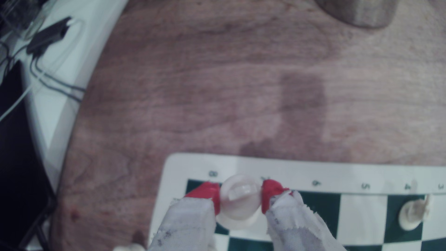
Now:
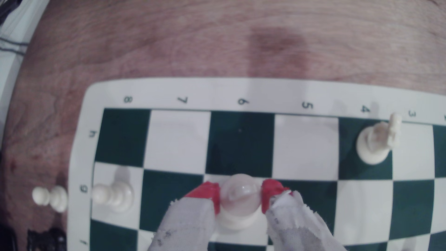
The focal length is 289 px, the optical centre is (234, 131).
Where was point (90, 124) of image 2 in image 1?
[173, 192]
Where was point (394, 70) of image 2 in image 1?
[431, 150]
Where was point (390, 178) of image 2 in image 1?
[420, 239]
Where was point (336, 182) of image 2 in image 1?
[381, 245]
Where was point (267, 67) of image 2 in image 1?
[336, 153]
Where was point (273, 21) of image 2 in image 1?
[340, 108]
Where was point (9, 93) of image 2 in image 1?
[64, 139]
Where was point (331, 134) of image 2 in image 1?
[381, 209]
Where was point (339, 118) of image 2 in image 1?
[388, 196]
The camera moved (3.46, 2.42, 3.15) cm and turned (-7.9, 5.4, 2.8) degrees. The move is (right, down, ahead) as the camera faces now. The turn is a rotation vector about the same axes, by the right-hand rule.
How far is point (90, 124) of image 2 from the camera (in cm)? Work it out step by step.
Match in image 1: (173, 192)
Lens distortion: too large to triangulate
Estimated depth ≈ 17.3 cm
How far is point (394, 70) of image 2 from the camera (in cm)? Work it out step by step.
Match in image 1: (431, 150)
Lens distortion: too large to triangulate
Estimated depth ≈ 16.4 cm
